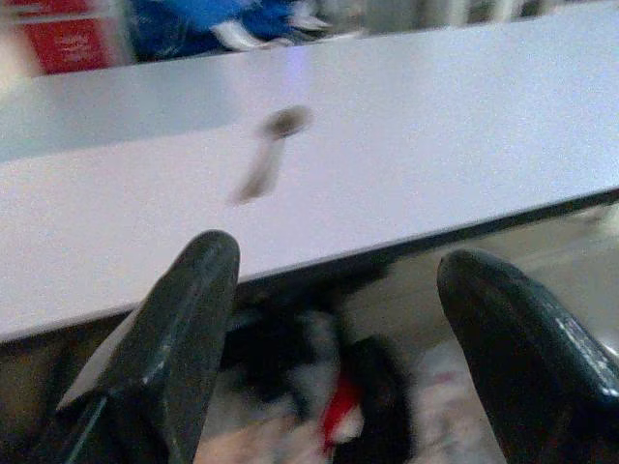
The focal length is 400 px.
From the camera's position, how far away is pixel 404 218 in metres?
0.264

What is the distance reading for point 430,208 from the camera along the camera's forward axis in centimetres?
27.3

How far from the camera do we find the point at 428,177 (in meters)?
0.308

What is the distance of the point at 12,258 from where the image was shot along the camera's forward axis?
0.816ft

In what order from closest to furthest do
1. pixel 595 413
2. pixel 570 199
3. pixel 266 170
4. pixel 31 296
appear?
1. pixel 595 413
2. pixel 31 296
3. pixel 570 199
4. pixel 266 170

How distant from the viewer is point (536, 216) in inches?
10.46

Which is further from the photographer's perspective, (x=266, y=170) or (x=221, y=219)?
(x=266, y=170)

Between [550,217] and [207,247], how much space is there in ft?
0.838

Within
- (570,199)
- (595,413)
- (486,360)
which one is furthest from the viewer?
(570,199)

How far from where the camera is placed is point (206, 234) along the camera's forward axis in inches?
3.79

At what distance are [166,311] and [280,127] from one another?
36.4 cm

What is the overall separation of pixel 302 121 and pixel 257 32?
2.019 feet

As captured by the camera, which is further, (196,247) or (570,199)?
(570,199)

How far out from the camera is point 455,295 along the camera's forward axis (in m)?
0.096

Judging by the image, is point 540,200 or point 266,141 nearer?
point 540,200

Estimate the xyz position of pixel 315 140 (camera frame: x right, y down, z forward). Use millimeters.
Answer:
(-1, -86, 377)

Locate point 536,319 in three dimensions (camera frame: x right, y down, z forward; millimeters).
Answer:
(38, 15, 67)

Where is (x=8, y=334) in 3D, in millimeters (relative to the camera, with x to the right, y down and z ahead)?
(-152, 51, 192)

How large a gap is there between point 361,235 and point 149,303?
0.191 metres

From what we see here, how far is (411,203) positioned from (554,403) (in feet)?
0.736

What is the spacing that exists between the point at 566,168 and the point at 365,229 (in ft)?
0.578

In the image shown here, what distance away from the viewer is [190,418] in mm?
70

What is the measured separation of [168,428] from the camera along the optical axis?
2.43 inches
